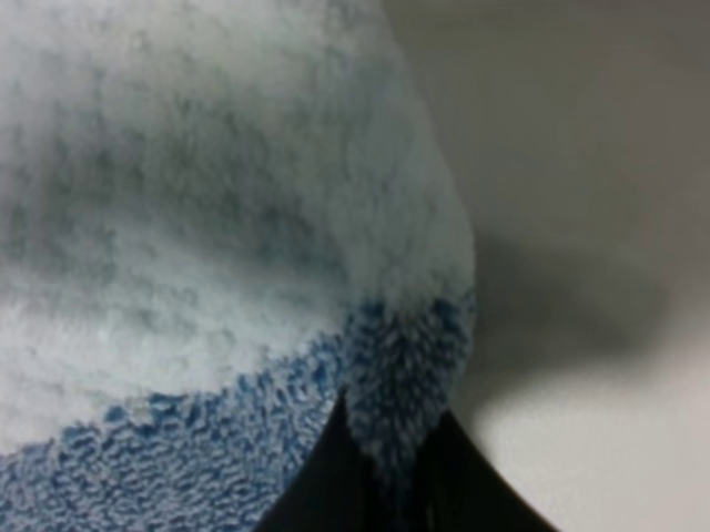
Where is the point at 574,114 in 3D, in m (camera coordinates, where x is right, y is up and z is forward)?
(0.032, 0.022, 0.100)

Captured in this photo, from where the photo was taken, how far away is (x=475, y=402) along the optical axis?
124 millimetres

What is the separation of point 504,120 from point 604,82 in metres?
0.01

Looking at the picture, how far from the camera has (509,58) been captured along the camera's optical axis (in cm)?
9.7

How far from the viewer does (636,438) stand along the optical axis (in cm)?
12.0

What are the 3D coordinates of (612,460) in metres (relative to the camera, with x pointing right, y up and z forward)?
(0.047, -0.036, 0.123)

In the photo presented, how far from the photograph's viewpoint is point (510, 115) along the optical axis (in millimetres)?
101

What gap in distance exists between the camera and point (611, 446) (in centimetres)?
12.2

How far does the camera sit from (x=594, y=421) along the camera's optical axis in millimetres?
121

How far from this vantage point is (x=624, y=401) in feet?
0.39

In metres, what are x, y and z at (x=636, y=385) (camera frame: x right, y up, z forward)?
(0.048, -0.021, 0.116)

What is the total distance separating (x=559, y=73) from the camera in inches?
3.83

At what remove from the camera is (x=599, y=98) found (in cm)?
9.8
